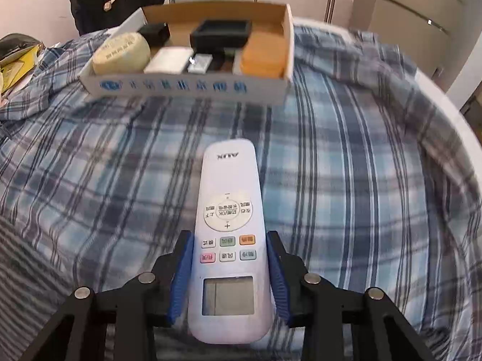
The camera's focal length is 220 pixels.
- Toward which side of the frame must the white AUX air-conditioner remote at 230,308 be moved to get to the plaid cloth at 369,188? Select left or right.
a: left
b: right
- b
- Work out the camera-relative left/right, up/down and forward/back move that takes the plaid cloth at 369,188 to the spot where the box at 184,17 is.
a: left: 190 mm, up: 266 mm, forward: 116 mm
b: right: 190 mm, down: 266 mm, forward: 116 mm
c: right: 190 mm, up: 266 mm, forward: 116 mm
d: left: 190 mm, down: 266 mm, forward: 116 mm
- a
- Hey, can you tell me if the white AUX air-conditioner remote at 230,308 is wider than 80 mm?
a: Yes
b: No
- b
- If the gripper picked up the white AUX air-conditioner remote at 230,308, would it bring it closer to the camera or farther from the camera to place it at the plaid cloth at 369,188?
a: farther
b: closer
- a
